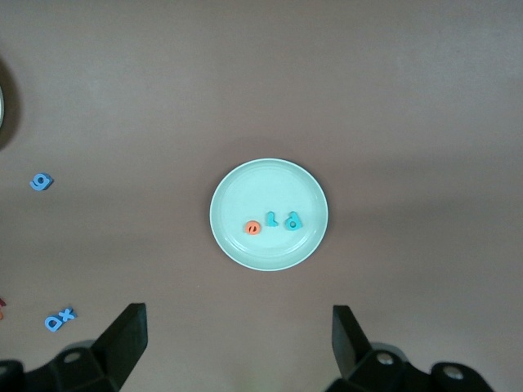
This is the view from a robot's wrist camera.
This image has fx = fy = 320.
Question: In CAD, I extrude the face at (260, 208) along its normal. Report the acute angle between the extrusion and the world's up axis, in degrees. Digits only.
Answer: 1

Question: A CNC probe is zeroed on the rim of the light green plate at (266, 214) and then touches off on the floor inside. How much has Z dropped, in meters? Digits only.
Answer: 0.017

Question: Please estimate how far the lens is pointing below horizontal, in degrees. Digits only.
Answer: 76

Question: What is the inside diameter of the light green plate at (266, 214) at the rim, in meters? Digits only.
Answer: 0.188

